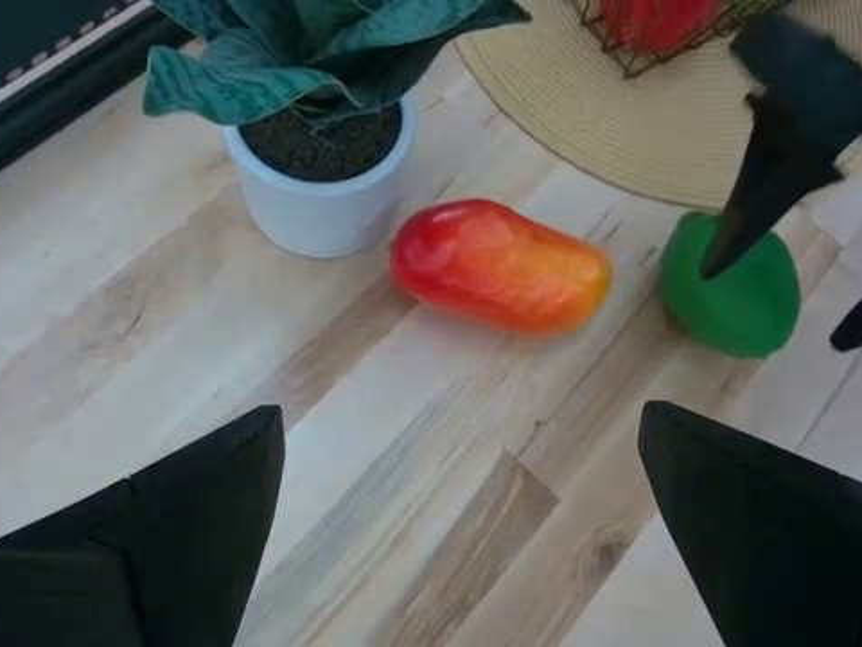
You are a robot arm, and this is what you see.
**Question:** The red-orange mango at pixel (503, 266) — left of the gripper or not?
**Answer:** No

**Question:** How far ahead of the fingertips, along the approach axis, is the red-orange mango at pixel (503, 266)?
**Answer:** 189 millimeters

